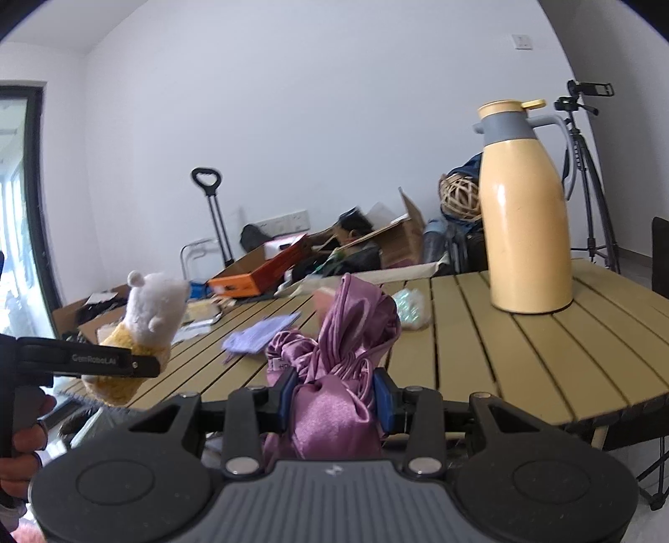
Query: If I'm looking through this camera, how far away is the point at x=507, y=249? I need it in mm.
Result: 388 millimetres
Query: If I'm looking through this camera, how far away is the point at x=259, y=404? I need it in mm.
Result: 97 millimetres
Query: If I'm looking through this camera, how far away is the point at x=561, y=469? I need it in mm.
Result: 45 millimetres
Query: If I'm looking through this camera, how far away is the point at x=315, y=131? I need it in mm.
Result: 1227 millimetres
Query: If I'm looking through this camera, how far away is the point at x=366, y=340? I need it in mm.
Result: 145 millimetres
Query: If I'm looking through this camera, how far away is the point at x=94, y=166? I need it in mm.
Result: 1560 millimetres
